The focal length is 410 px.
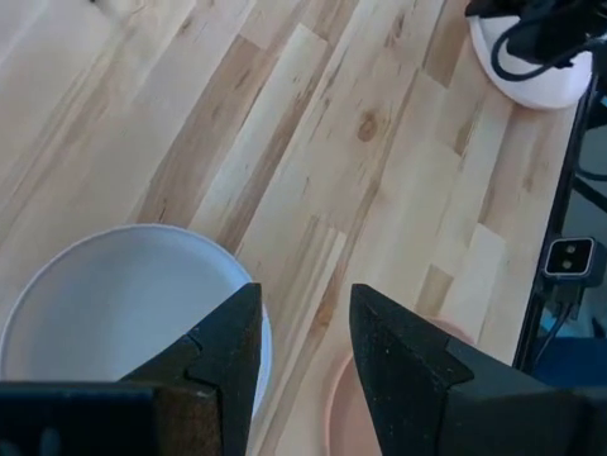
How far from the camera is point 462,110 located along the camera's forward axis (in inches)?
18.38

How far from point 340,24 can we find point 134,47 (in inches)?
8.11

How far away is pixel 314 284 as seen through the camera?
36.5 centimetres

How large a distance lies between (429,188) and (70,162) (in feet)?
1.095

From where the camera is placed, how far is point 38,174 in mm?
288

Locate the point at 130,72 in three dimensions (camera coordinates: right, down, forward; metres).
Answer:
(-0.142, -0.127, 0.327)

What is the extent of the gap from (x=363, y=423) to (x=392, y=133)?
0.277 m

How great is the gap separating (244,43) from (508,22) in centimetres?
34.7

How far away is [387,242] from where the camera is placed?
401mm

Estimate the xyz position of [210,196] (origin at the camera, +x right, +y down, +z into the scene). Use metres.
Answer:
(-0.078, -0.026, 0.338)

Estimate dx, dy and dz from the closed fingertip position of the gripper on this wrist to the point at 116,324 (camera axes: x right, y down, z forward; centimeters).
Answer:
(-14.2, 5.2, 18.5)

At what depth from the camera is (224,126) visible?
353 millimetres

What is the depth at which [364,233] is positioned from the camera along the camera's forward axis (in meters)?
0.393

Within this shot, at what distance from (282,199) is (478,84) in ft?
0.935

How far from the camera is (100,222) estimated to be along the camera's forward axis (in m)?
0.301

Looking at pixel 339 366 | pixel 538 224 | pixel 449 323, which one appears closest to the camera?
pixel 339 366

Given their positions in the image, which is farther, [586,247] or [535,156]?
[535,156]

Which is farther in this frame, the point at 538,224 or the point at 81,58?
the point at 538,224

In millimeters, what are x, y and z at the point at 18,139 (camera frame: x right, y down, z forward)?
(-211, -65, 286)

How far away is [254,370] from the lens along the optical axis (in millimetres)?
86

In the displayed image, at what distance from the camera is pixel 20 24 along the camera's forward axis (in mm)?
298

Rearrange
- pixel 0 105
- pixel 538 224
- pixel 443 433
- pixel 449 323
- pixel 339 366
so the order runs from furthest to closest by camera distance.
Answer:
pixel 538 224 > pixel 449 323 > pixel 339 366 > pixel 0 105 > pixel 443 433

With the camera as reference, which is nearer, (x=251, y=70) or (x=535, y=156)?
(x=251, y=70)

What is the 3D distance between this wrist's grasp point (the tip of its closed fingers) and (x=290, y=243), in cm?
25.2

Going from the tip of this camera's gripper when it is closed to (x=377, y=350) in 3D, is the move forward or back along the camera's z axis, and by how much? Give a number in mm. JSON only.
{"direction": "back", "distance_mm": 24}

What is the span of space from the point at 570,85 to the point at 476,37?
0.155 m

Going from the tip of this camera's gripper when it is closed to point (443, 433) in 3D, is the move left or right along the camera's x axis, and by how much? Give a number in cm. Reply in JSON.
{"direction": "right", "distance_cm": 1.9}
